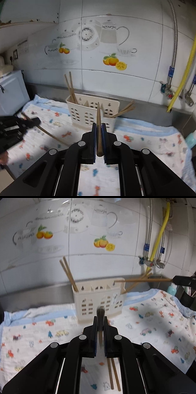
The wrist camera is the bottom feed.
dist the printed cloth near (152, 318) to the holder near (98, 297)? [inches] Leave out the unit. 11.0
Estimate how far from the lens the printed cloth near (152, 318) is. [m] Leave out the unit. 0.365
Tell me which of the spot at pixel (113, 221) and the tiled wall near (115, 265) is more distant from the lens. tiled wall near (115, 265)
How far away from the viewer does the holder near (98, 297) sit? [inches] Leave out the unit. 11.2
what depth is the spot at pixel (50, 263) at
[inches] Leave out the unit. 12.2
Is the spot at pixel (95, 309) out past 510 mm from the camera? no
